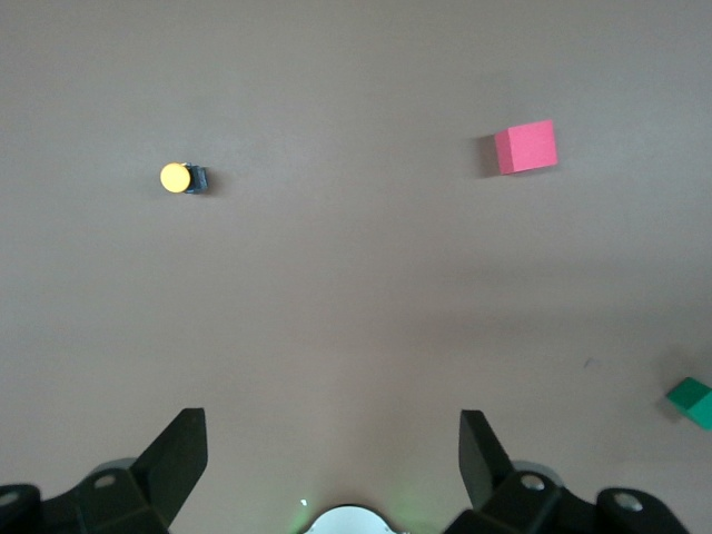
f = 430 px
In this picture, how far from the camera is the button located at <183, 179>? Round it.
That's 56 centimeters.
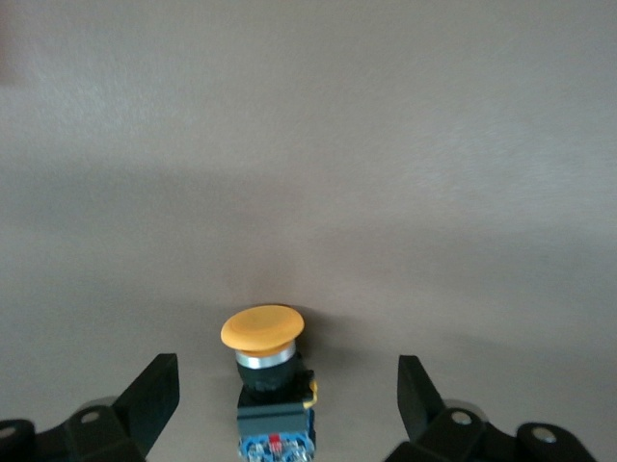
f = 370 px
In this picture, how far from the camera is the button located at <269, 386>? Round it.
That's 17 centimeters.
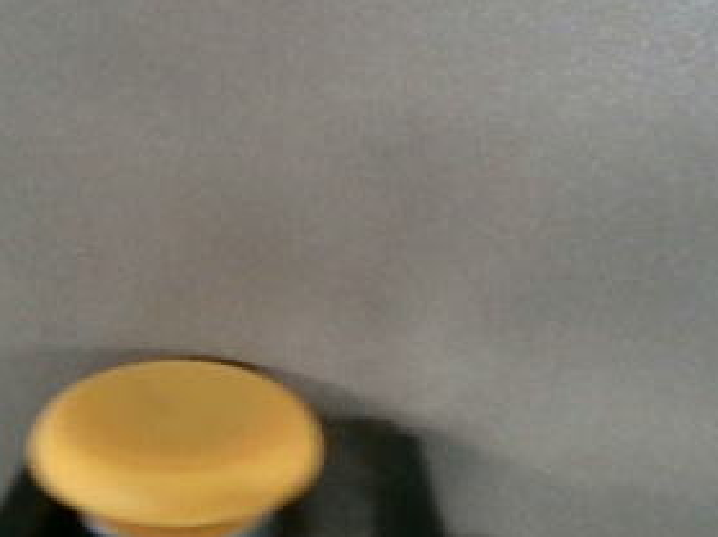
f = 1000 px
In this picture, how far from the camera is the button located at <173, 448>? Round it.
That's 13 centimeters.
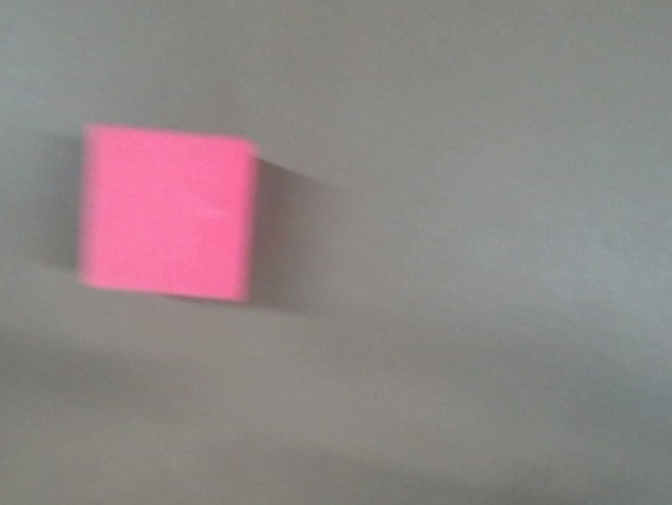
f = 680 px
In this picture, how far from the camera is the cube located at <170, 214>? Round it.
That's 24 centimeters.
